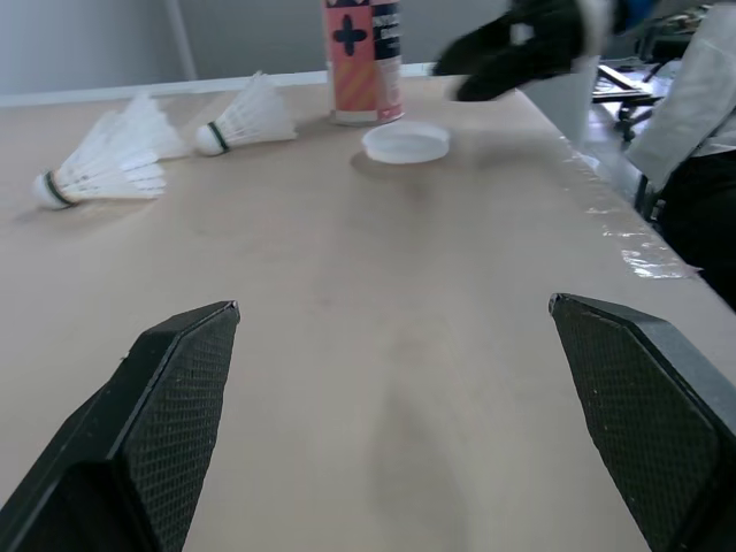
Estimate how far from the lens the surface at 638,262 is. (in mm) 214
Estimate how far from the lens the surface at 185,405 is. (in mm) 72
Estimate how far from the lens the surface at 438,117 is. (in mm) 417
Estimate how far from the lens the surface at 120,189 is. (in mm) 298
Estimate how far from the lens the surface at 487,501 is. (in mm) 124
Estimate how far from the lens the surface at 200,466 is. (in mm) 77
